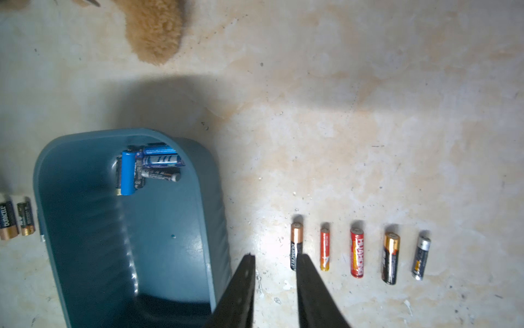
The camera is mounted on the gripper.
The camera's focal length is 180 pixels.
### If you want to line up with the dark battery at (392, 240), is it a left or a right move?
right

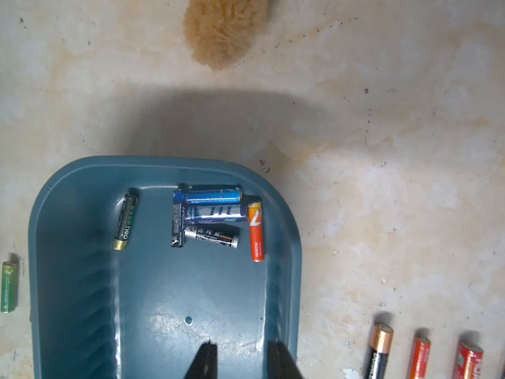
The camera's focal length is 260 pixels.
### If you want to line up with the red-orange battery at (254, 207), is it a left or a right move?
right

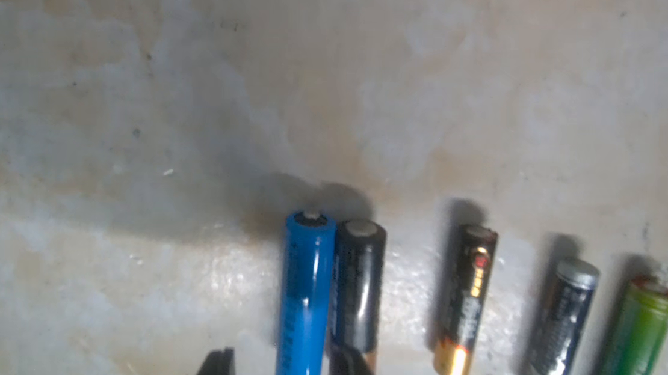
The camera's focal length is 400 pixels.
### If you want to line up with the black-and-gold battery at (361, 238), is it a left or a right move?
right

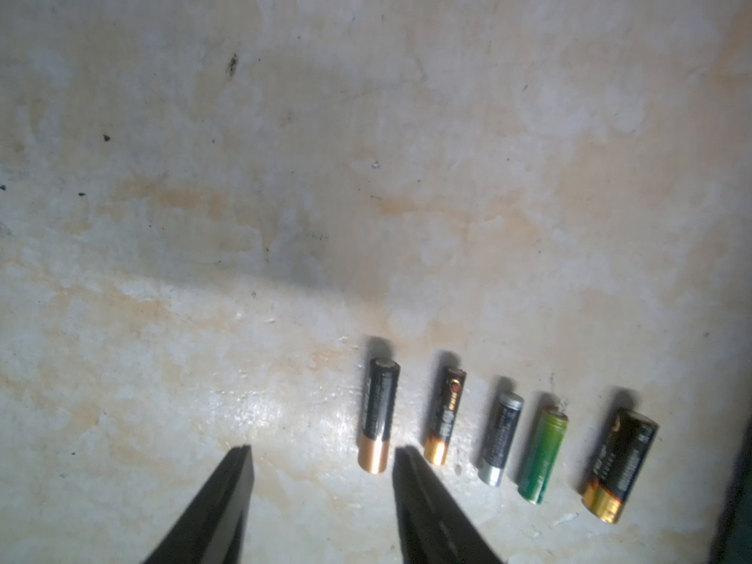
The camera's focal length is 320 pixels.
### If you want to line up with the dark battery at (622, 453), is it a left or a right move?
right

